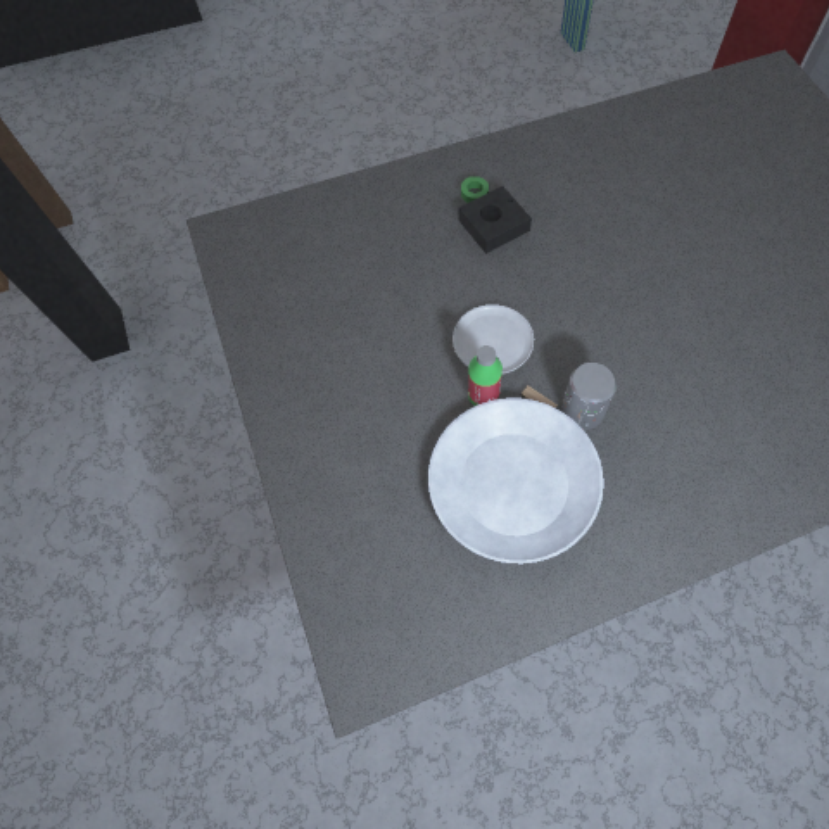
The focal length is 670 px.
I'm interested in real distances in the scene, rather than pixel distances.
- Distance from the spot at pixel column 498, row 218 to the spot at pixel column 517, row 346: 28.1 cm
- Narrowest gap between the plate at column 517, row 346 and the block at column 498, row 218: 12.8 cm
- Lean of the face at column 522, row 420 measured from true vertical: 57°
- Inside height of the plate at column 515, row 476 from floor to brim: 3.2 cm
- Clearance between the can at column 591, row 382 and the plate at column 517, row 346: 9.5 cm
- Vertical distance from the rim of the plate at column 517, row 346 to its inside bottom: 1.0 cm
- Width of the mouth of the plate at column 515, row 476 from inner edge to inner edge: 26.7 cm
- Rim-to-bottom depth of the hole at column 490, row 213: 1.6 cm
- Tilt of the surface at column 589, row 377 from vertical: 90°
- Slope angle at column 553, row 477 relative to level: 0°
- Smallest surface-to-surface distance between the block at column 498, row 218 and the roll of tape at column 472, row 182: 1.2 cm
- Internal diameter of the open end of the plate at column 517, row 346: 14.1 cm
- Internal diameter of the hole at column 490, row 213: 4.3 cm
